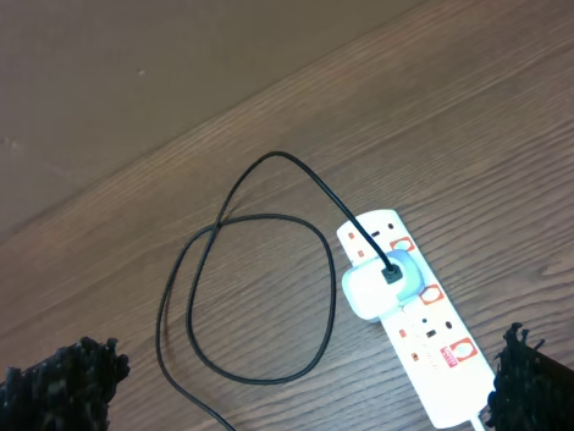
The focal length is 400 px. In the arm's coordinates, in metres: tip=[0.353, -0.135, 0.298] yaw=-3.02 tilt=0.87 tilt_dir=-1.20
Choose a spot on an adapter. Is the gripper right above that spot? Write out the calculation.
Adapter: at (380, 282)
Spot straight below the gripper: (403, 381)
Gap right in the image: about -0.008 m
Gap up in the image: about 0.080 m
Image right, in the arm's axes = (cos(yaw), sin(yaw)) = (cos(-3.02), sin(-3.02)) = (-0.993, -0.121)
Image up, in the arm's axes = (-sin(yaw), cos(yaw)) = (0.121, -0.993)
Move = gap right * image right + gap up * image up = -0.008 * (-0.993, -0.121) + 0.080 * (0.121, -0.993) = (0.018, -0.078) m
Goal = tip + move = (0.353, -0.135) + (0.018, -0.078) = (0.371, -0.213) m
Distance to move = sqrt(0.018^2 + (-0.078)^2) = 0.080 m
Lined up (within 0.02 m)? 0.080 >= 0.02, so no
